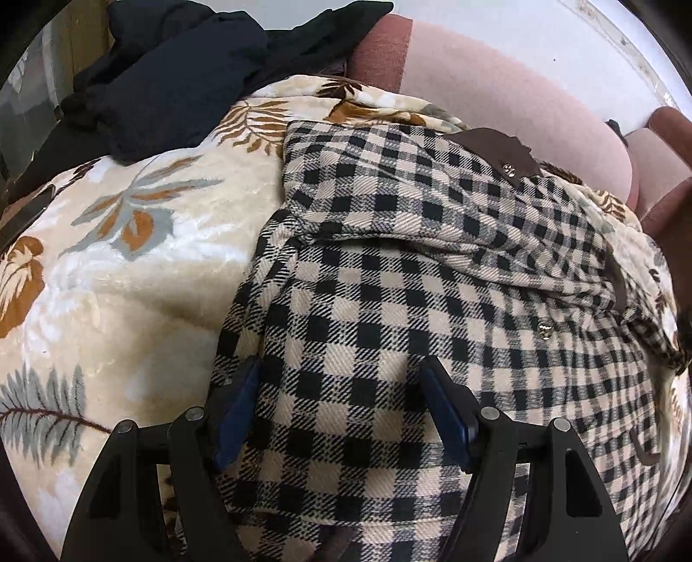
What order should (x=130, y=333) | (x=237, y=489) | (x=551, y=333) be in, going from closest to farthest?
(x=237, y=489) → (x=130, y=333) → (x=551, y=333)

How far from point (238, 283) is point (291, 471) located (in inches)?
4.17

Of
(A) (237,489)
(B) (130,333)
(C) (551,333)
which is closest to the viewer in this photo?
(A) (237,489)

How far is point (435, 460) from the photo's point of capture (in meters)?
0.107

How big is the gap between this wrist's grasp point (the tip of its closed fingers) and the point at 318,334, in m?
0.018

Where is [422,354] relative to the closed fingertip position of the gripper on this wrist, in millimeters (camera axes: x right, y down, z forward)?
(40, -1, 0)

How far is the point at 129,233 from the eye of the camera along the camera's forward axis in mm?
148

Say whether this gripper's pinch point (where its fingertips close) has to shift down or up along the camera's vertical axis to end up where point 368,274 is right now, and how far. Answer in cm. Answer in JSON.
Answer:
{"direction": "up", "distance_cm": 4.4}

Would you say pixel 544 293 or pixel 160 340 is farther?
pixel 544 293

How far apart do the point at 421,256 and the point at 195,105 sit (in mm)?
292

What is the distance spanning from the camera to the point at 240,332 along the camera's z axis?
12.5 centimetres

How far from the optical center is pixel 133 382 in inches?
3.96

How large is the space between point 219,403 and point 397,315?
0.325ft

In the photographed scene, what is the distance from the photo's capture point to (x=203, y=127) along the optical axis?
233mm

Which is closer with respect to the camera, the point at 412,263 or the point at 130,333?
the point at 130,333

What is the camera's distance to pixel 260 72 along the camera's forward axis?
0.266 meters

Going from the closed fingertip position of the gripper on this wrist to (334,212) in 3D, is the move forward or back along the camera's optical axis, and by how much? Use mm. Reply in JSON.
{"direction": "forward", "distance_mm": 28}

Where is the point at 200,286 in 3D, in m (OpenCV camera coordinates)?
(-0.084, -0.002, 0.140)

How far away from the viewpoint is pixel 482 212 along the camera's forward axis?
0.212 meters

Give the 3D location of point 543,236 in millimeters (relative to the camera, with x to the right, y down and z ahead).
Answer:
(193, -52, 203)

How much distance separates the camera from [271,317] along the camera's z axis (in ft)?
0.438

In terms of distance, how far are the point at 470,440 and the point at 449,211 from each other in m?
0.127

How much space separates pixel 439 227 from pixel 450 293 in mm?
42

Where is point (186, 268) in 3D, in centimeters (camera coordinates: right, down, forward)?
(-9.7, -1.3, 14.3)

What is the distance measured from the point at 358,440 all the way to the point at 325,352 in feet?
0.150

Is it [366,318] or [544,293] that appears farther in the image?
[544,293]

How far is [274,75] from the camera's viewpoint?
28.5cm
